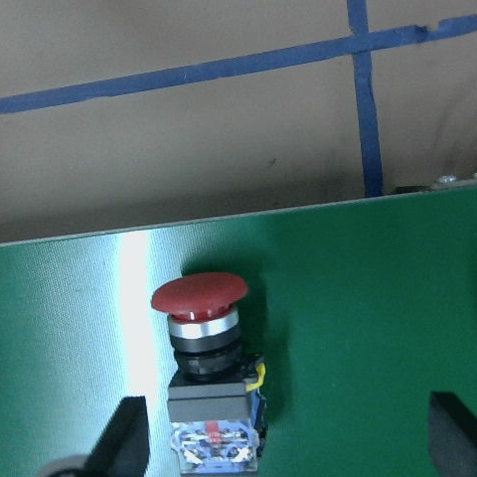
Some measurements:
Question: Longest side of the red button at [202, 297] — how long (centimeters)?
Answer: 3.9 cm.

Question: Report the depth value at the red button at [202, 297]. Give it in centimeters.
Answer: 18.0 cm.

